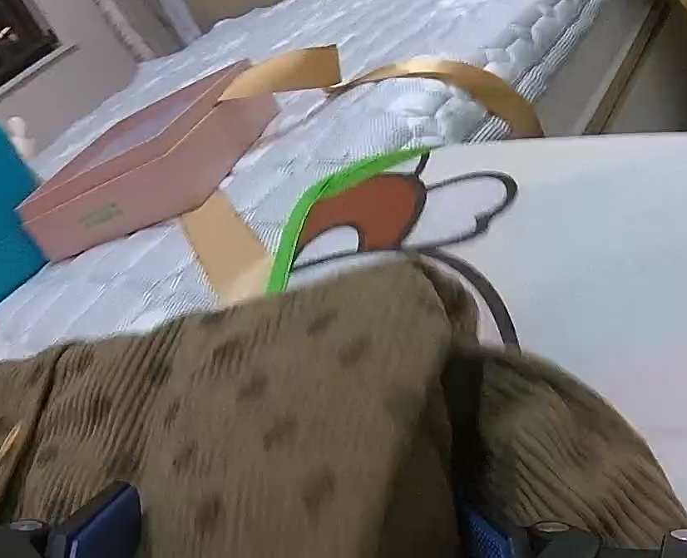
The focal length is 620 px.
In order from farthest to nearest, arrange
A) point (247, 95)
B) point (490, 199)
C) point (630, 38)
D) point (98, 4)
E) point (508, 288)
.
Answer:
1. point (98, 4)
2. point (630, 38)
3. point (247, 95)
4. point (490, 199)
5. point (508, 288)

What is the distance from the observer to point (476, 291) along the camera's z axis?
0.22 meters

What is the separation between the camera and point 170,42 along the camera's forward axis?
8.070ft

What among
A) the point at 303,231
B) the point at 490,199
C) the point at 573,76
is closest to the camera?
the point at 490,199

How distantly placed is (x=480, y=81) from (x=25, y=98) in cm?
228.5

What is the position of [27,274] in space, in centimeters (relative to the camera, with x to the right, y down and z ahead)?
(-31.4, -1.1, 56.4)

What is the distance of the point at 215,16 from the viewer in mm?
1840

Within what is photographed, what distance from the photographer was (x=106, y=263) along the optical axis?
472mm

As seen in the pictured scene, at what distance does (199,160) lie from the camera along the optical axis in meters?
0.49

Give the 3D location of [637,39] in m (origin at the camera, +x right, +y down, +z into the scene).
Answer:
(0.441, -0.364, 0.805)

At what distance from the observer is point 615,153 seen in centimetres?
25.0

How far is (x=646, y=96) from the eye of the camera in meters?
0.85

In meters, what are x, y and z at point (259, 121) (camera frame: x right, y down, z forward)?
(-0.077, -0.150, 0.573)

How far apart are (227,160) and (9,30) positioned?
2277 mm

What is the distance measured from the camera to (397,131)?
44.2 cm

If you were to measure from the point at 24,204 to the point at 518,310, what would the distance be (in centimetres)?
48.4

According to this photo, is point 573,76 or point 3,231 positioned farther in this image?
point 573,76

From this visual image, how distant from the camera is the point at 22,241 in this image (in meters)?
0.56

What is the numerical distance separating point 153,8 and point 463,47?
227.2 cm

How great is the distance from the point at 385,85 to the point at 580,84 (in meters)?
0.26

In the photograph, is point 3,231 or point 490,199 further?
point 3,231

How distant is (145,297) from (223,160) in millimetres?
171

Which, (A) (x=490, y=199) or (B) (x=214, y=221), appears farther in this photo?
(B) (x=214, y=221)
